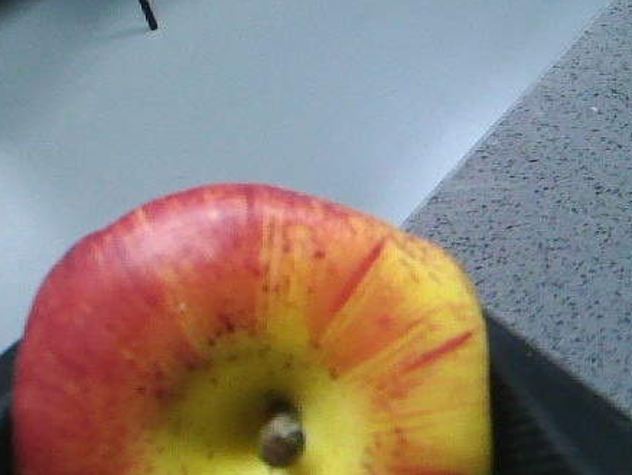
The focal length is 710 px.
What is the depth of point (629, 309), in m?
0.340
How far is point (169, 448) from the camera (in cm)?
8.3
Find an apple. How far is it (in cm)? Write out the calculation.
Location: (253, 365)
Edges: (16, 371), (486, 371)
Apparent size = 486 - 16 = 470 px
True size: about 5.5 cm
Distance = focal length * true size / apparent size = 710 * 5.5 / 470 = 8.3 cm
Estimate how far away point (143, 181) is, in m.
1.432
